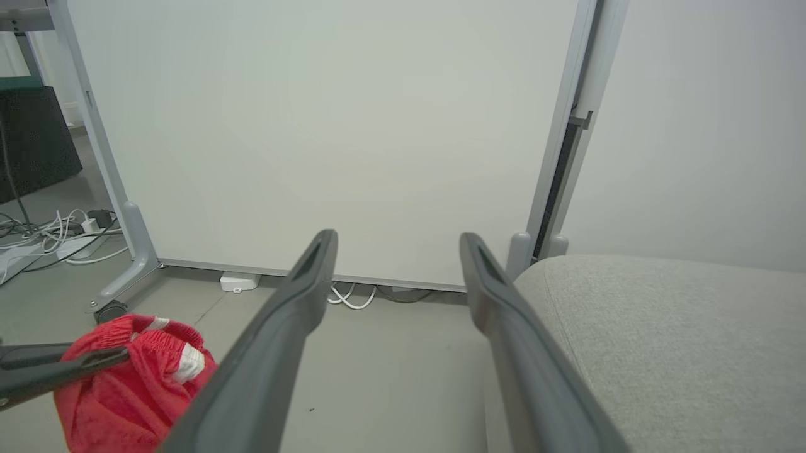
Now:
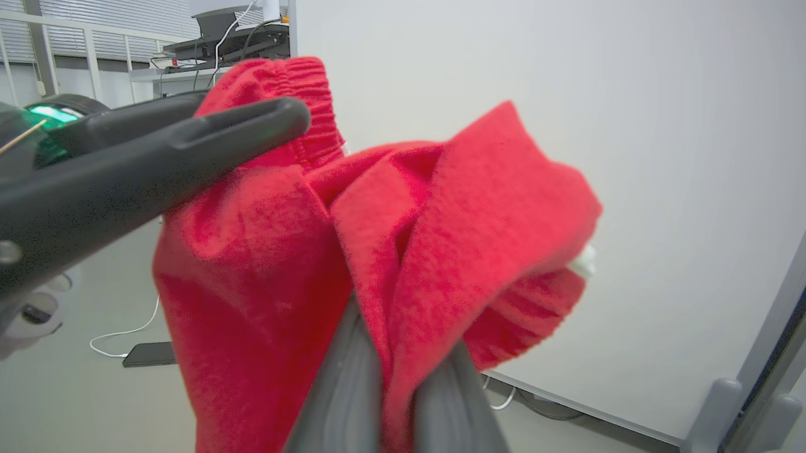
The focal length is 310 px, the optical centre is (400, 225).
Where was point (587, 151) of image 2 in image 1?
[389, 46]
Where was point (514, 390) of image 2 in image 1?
[375, 289]
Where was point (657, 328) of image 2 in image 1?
[467, 203]
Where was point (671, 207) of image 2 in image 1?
[461, 94]
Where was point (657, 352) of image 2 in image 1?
[471, 223]
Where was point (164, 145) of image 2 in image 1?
moved
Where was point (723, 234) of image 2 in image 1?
[501, 113]
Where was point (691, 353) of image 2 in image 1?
[493, 217]
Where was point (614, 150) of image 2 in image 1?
[410, 44]
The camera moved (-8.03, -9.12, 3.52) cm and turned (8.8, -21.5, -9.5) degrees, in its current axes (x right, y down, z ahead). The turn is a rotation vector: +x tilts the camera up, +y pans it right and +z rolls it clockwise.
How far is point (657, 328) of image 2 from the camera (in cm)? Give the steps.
Match in image 1: (467, 203)
Lens distortion: too large to triangulate
Depth by eye ~ 53.2 cm
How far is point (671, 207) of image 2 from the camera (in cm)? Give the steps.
Match in image 1: (461, 94)
Lens distortion: too large to triangulate
Depth by eye ~ 47.6 cm
